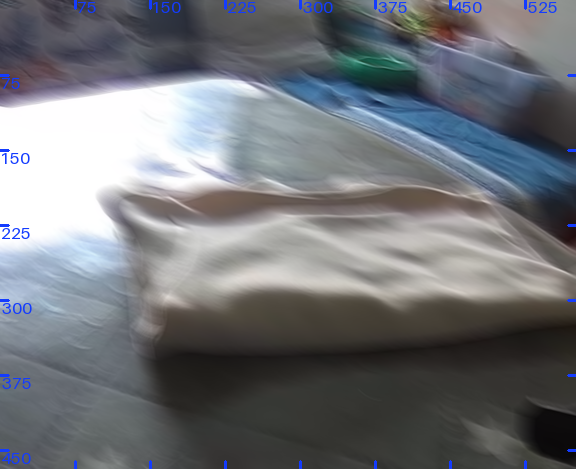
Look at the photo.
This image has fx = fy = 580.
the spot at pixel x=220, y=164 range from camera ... 0.46 meters
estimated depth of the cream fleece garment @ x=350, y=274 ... 0.29 meters
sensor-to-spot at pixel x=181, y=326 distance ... 0.23 meters
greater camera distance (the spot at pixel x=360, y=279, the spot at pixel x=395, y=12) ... The spot at pixel x=395, y=12
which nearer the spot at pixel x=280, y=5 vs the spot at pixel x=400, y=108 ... The spot at pixel x=400, y=108
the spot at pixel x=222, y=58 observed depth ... 2.17 meters
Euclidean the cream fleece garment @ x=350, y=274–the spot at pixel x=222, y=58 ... 2.03 meters
